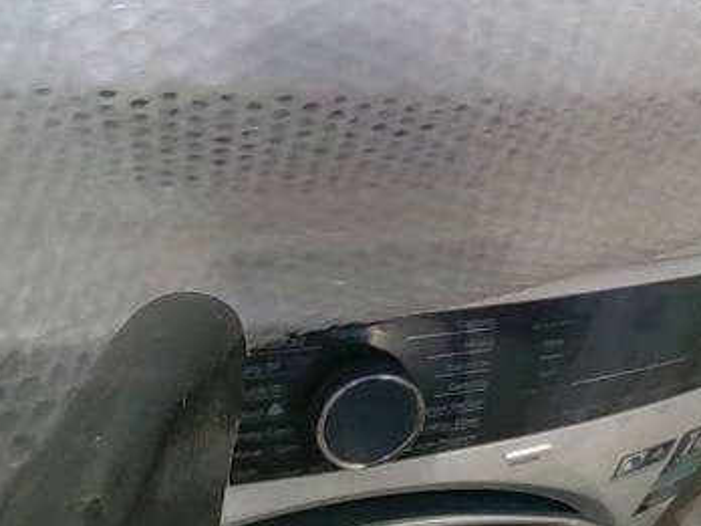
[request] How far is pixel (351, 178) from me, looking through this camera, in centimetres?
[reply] 23.2
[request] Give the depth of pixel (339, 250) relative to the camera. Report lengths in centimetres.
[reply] 26.0
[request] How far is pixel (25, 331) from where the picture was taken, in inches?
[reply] 9.1
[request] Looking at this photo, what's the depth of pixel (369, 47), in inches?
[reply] 7.7
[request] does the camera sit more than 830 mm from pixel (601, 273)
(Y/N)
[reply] N
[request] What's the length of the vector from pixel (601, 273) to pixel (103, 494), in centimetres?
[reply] 31.2
